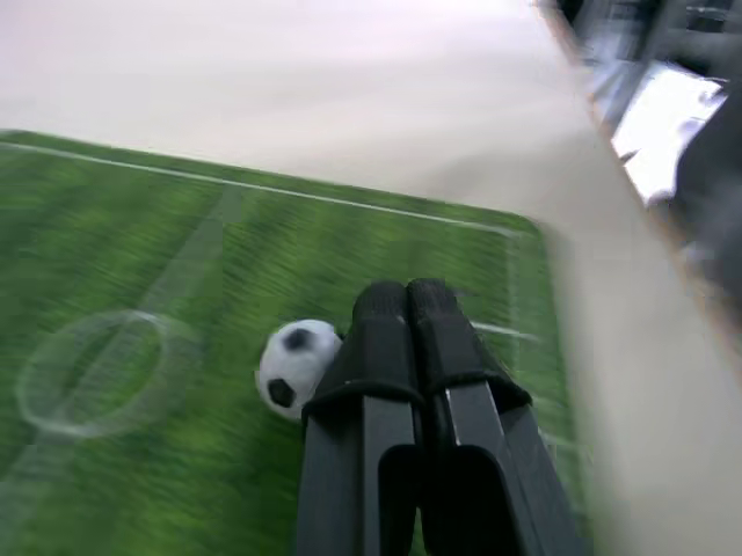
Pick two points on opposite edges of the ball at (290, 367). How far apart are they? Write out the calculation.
Physical span ≈ 2.2 cm
Edge pixels: (269, 406), (316, 321)
Span in pixels = √((316 - 269)² + (406 - 321)²) = 97 px
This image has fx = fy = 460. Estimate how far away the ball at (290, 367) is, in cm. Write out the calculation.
Distance from the camera = focal length × physical span / span in pixels = 460 × 2.2 / 97 = 10.4 cm
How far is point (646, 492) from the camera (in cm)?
10.5
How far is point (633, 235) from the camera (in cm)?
18.3
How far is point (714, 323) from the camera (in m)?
0.148
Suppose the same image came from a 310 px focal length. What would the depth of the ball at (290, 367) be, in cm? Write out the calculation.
Distance from the camera = focal length × physical span / span in pixels = 310 × 2.2 / 97 = 7.0 cm
